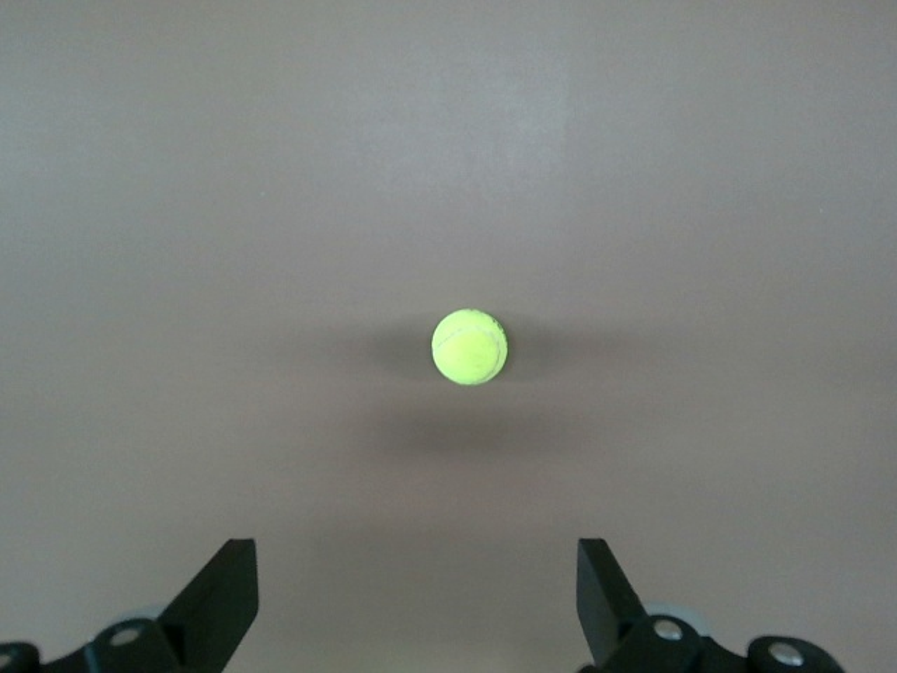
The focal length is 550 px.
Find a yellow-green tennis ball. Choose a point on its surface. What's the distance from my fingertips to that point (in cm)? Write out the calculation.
Where the fingertips would meet: at (418, 548), depth ~ 16.4 cm
Yellow-green tennis ball: at (468, 337), depth ~ 45.3 cm
Forward = object depth - fingertip depth = 45.3 - 16.4 = 28.9 cm
Right of the fingertips ~ 2.4 cm
Down from the fingertips ~ -6.7 cm
Total distance = sqrt(forward**2 + right**2 + down**2) = sqrt(28.9**2 + 2.4**2 + (-6.7)**2) = 29.8 cm
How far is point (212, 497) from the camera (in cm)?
55.9
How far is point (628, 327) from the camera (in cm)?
49.3
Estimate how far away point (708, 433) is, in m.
0.510
